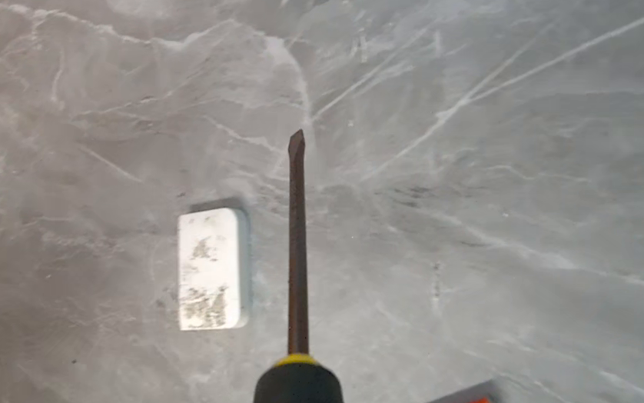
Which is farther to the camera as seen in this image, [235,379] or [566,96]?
[235,379]

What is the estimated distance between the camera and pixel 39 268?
12.84 inches

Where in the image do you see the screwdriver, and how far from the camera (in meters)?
[297,398], 0.093 meters

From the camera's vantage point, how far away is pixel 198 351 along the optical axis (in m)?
0.262

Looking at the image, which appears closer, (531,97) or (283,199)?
(531,97)

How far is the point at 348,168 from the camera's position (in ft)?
0.779

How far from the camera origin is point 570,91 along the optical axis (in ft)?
0.657

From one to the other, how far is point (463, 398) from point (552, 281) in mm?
54

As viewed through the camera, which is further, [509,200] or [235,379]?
[235,379]

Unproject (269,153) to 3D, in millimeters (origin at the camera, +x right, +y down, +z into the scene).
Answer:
(-27, -23, 258)

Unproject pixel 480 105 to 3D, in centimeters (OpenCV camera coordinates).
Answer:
(6.4, -3.7, 21.4)

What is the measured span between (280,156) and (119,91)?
0.418 feet

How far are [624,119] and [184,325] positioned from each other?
0.207 metres

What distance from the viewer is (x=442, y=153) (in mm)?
219

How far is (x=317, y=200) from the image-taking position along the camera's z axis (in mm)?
243

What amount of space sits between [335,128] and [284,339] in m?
0.095

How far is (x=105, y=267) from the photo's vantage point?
299 millimetres

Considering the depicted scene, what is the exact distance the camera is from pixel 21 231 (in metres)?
0.339
